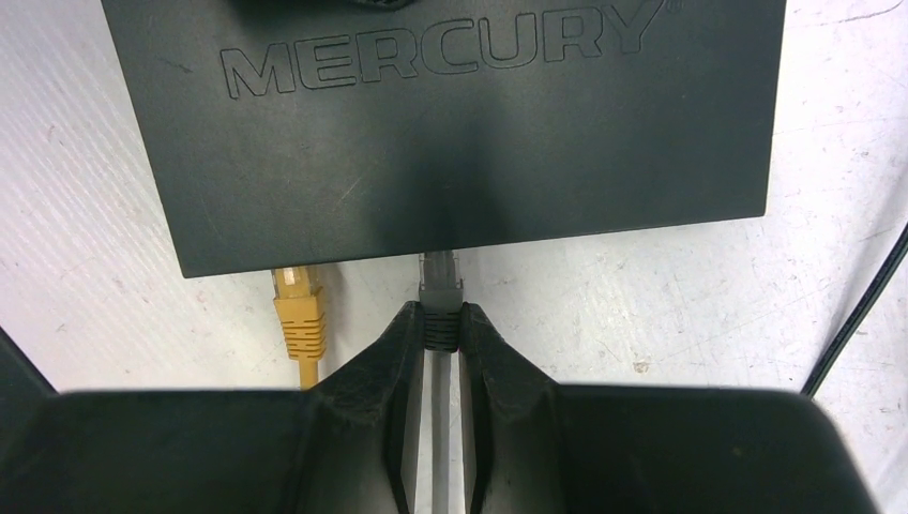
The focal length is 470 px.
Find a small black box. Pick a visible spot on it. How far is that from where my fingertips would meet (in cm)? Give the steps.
Where the fingertips would meet: at (441, 313), depth ≈ 14.9 cm
Small black box: at (364, 131), depth ≈ 11.2 cm
Ahead = object depth - fingertip depth = 11.2 - 14.9 = -3.7 cm
Right of the fingertips ≈ -1.8 cm
Down from the fingertips ≈ -4.8 cm
Straight-line distance = √(ahead² + right² + down²) = √((-3.7)² + (-1.8)² + (-4.8)²) = 6.3 cm
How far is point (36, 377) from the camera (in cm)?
16.3
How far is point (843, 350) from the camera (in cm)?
16.3
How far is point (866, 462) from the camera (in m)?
0.178
